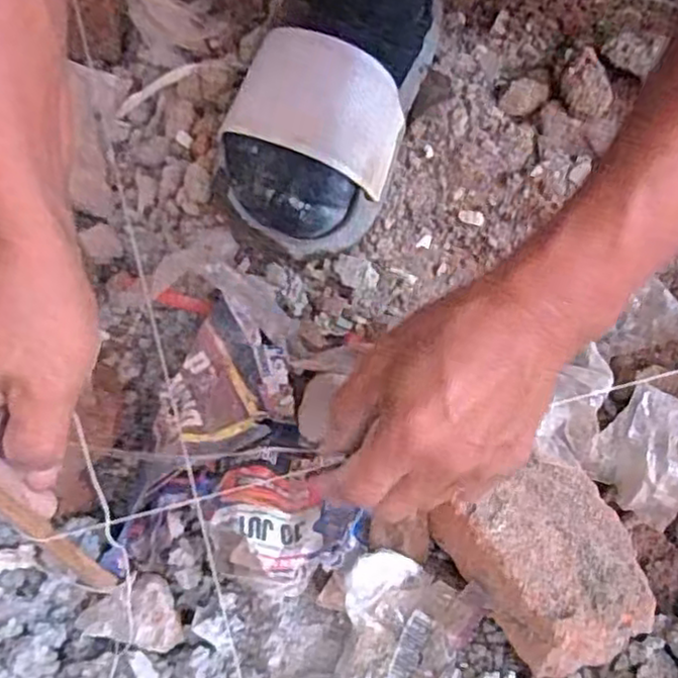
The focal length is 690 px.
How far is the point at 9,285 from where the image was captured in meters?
0.313

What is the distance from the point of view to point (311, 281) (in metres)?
0.453

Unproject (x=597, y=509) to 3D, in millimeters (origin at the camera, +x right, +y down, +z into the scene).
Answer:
(140, 92, 344)

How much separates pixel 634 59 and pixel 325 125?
0.227 meters

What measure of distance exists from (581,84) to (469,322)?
0.979 feet

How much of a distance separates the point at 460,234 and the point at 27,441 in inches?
11.53

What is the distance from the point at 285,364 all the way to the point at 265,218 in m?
0.096

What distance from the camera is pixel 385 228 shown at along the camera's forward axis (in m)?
0.476

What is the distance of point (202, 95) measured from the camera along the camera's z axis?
21.62 inches

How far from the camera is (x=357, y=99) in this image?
1.481ft

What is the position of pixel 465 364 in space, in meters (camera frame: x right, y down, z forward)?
(0.053, 0.012, 0.272)

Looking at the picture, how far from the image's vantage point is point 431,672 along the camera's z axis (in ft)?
1.077

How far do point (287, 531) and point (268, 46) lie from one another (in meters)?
0.311

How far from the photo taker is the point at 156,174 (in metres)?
0.541

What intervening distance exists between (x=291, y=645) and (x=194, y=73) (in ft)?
1.372

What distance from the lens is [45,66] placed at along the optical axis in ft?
1.074

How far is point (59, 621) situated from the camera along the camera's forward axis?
1.306 feet

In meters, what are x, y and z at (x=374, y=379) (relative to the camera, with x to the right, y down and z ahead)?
(0.018, 0.019, 0.298)
